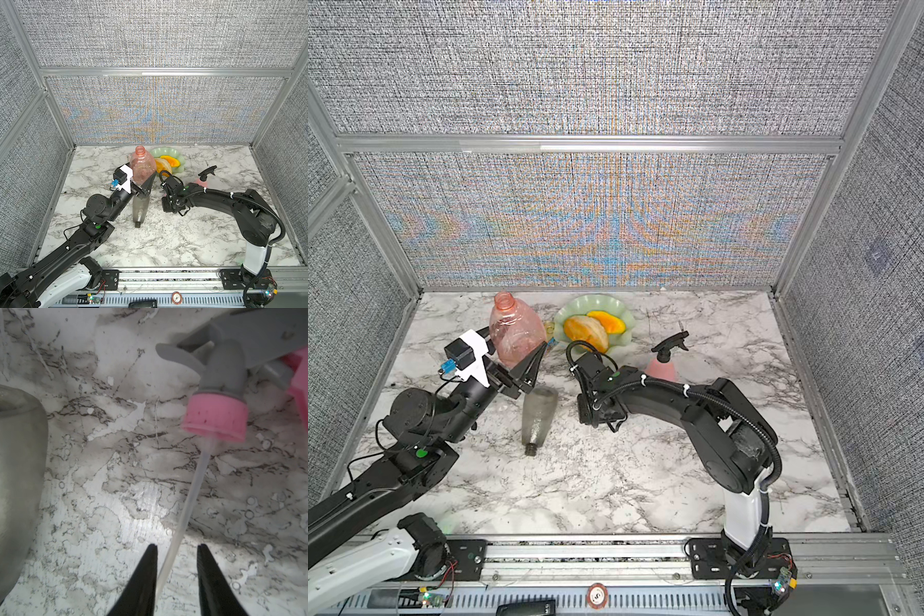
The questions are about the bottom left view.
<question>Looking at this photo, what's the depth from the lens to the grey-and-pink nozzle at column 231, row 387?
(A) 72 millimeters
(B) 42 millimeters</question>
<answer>(A)</answer>
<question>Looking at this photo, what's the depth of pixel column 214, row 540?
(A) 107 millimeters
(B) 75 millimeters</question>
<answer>(A)</answer>
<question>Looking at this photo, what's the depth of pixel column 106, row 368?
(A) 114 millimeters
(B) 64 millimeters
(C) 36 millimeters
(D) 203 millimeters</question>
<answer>(A)</answer>
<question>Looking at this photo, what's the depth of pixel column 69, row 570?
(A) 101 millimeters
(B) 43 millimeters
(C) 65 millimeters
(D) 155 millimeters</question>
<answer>(D)</answer>
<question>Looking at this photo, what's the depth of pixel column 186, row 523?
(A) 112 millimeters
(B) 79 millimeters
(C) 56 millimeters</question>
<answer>(A)</answer>
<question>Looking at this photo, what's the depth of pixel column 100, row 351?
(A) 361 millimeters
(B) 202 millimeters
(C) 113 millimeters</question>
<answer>(C)</answer>
